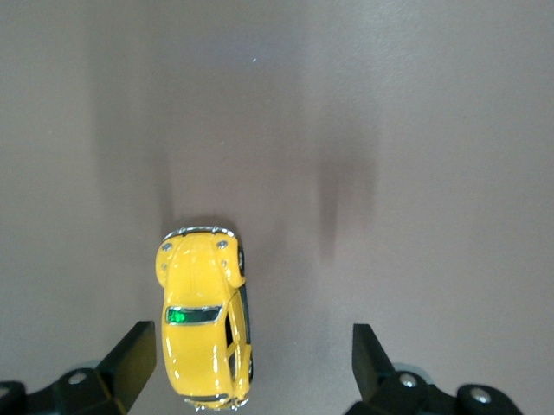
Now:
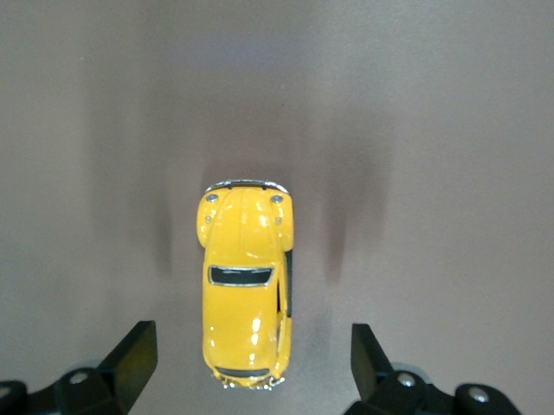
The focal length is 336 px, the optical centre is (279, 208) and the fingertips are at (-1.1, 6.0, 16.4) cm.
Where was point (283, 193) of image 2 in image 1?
[229, 237]
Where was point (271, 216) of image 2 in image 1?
[217, 260]
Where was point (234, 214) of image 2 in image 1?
[185, 261]
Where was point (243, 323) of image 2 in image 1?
[199, 356]
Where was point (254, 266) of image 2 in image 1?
[205, 305]
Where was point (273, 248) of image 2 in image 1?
[220, 288]
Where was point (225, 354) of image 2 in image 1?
[188, 384]
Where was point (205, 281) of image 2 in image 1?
[164, 321]
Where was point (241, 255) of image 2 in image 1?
[193, 296]
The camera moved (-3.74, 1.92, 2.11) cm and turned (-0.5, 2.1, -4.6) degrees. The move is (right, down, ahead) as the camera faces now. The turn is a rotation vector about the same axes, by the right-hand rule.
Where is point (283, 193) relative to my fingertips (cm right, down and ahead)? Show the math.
Same point in image 1: (229, 237)
Lens distortion: small
Without the rotation = (229, 237) rotated by (0.5, -2.1, 4.6) degrees = (214, 230)
Parallax in x = 214 - 283 = -69 px
Pixels from centre = 214 - 279 = -65 px
Depth = (focal length × move right - pixels from centre × move ahead) / parallax = (336 × (-3.74) - (-65) × 2.11) / (-69) = (-1256.64 - (-137.15)) / (-69) = -1119.49 / (-69) = 16.2 cm
Right of the camera = (x - centre x) × depth / focal length = (283 - 279) × 16.2 / 336 = 0.2 cm
Down from the camera = (y - centre y) × depth / focal length = (193 - 208) × 16.2 / 336 = -0.7 cm
Offset = (right, down, depth) - fingertips = (0.2, -0.7, 16.2) - (-1.1, 6.0, 16.4) = (1.3, -6.7, -0.2) cm
Between the fingers? no
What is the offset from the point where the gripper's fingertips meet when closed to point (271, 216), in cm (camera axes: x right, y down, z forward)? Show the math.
Same point in image 1: (217, 260)
Lens distortion: small
Without the rotation = (217, 260) rotated by (0.5, -2.1, 4.6) degrees = (200, 252)
Parallax in x = 200 - 271 = -71 px
Pixels from centre = 200 - 279 = -79 px
Depth = (focal length × move right - pixels from centre × move ahead) / parallax = (336 × (-3.74) - (-79) × 2.11) / (-71) = (-1256.64 - (-166.69)) / (-71) = -1089.95 / (-71) = 15.4 cm
Right of the camera = (x - centre x) × depth / focal length = (271 - 279) × 15.4 / 336 = -0.4 cm
Down from the camera = (y - centre y) × depth / focal length = (216 - 208) × 15.4 / 336 = 0.4 cm
Offset = (right, down, depth) - fingertips = (-0.4, 0.4, 15.4) - (-1.1, 6.0, 16.4) = (0.7, -5.6, -1.0) cm
Between the fingers? no
